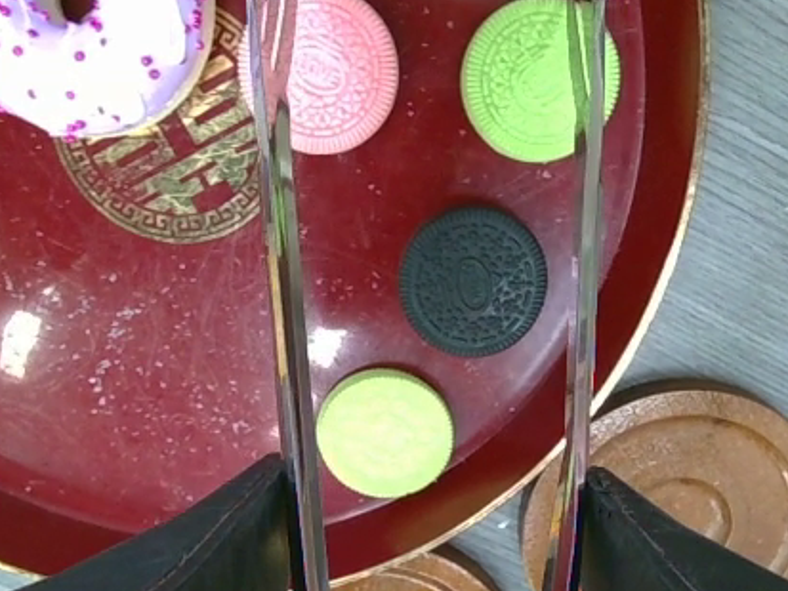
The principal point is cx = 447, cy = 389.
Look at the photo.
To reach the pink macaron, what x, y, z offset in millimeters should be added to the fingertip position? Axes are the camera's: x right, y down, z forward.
(-26, -111, 57)
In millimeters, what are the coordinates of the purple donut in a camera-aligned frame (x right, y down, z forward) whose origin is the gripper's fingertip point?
(-82, -96, 33)
